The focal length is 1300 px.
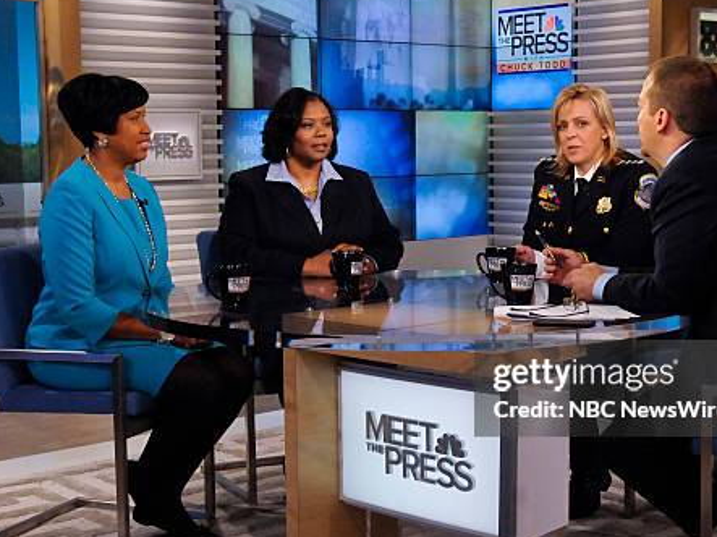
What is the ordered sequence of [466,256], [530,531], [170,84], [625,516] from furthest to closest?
[466,256] → [170,84] → [625,516] → [530,531]

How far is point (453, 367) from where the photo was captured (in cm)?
312

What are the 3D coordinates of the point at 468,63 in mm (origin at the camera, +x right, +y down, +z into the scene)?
(862, -1604, 10215)

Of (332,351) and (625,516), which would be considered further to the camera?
(625,516)

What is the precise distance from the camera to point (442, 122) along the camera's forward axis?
10083 millimetres

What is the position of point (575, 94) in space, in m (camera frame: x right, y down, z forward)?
(0.64, -0.52, 3.87)

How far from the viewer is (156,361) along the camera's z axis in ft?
11.5

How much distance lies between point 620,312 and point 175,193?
5.66 metres

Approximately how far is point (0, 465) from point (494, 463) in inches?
98.0

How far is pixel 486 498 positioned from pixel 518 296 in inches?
20.6

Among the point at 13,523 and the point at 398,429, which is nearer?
the point at 398,429

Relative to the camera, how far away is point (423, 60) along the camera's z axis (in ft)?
32.5

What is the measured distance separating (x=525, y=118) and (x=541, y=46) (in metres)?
0.61

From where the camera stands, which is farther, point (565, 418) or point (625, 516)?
point (625, 516)

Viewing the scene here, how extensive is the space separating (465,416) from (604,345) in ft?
2.21

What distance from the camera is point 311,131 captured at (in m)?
4.11

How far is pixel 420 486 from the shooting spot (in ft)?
9.94

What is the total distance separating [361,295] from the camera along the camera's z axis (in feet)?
11.5

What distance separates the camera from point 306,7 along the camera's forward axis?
9101 millimetres

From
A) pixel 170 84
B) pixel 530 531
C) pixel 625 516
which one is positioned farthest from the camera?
pixel 170 84

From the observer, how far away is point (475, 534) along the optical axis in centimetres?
292

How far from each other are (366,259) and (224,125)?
15.6 ft

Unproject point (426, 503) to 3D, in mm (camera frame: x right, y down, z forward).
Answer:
(158, 546, 3021)
